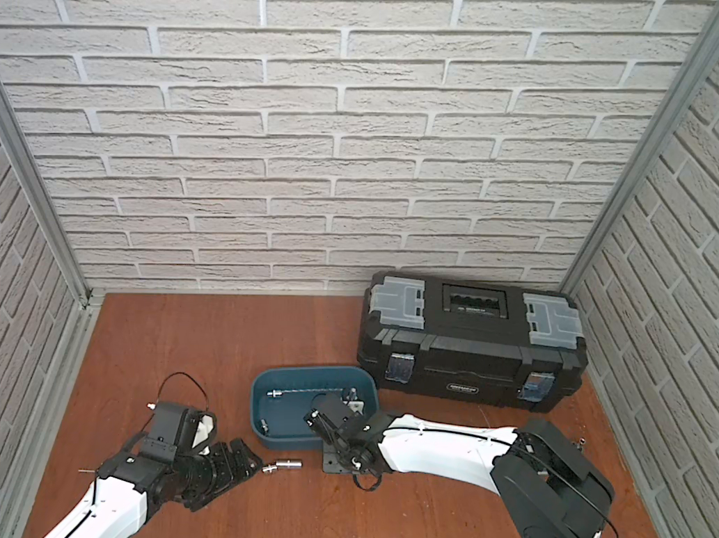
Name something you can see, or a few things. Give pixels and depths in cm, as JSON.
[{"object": "black grey toolbox", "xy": [527, 337], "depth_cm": 91.8}]
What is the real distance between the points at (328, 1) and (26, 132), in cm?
59.9
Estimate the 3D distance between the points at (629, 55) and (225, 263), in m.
0.86
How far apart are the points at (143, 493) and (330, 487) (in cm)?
42.9
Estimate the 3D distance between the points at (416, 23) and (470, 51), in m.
0.11
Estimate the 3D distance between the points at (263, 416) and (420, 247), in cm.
53.5
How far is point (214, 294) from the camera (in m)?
1.24
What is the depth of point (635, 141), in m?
0.96
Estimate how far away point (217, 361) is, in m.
1.10
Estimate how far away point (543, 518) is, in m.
0.49
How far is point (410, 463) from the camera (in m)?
0.64
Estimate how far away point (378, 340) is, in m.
0.93
